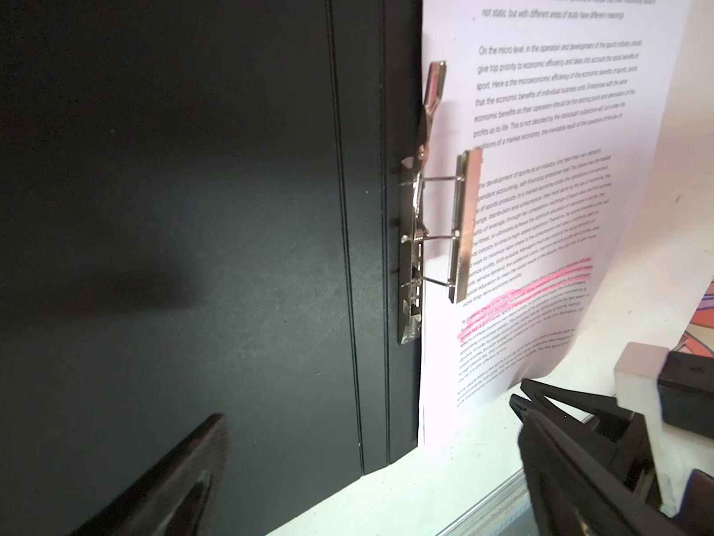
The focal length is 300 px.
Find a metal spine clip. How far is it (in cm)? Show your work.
Location: (416, 235)
Endpoints: (400, 199), (475, 208)
Span in pixels = sqrt((475 - 400)^2 + (208 - 199)^2) = 76 px
True span ≈ 3.4 cm
Depth = focal length * true span / span in pixels = 300 * 3.4 / 76 = 13.4 cm
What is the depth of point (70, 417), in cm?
10.7
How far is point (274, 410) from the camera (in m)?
0.152
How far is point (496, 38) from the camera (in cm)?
13.5
